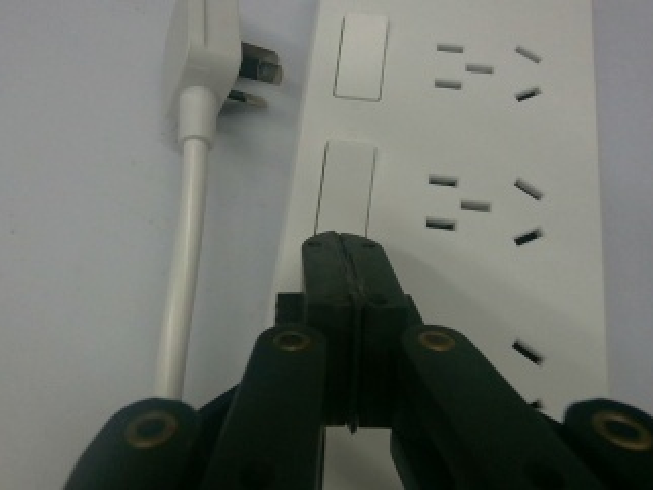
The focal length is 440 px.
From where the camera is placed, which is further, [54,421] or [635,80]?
[635,80]

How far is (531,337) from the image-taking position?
0.367 ft

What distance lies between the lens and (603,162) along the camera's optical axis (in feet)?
0.498

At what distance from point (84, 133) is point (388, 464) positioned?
0.143 m

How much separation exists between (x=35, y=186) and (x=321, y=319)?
12.5 centimetres

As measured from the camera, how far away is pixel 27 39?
0.531 feet

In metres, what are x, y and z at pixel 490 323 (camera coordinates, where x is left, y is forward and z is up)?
(-0.041, 0.112, -0.019)

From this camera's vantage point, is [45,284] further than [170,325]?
Yes

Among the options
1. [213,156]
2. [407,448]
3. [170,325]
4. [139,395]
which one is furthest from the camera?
[213,156]

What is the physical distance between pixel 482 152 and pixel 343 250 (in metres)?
0.057

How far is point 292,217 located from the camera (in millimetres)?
118

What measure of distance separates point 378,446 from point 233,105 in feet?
0.393

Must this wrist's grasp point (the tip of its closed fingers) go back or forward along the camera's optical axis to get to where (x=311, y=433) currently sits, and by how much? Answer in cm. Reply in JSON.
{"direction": "back", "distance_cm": 5.8}

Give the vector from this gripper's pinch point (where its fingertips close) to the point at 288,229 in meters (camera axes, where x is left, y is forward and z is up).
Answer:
(0.012, 0.001, 0.012)

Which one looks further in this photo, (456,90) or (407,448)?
(456,90)

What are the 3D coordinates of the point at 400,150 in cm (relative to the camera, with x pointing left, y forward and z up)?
(-2.0, 12.4, 2.6)

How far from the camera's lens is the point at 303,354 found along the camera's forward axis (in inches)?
2.73

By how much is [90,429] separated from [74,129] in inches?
3.99

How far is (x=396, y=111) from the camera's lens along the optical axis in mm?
128

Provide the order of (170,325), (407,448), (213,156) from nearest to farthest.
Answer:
(407,448)
(170,325)
(213,156)

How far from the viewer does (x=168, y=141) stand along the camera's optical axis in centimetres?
15.1

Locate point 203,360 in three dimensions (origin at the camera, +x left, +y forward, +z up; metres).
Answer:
(0.037, 0.132, -0.035)

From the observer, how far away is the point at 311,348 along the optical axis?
0.232ft

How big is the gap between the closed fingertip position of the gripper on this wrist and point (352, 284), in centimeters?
3.0

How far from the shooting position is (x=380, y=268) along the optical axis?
3.42 inches

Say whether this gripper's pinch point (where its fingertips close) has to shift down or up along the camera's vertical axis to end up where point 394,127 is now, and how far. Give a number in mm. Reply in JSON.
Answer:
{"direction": "up", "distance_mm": 42}

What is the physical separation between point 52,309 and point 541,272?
0.472 feet
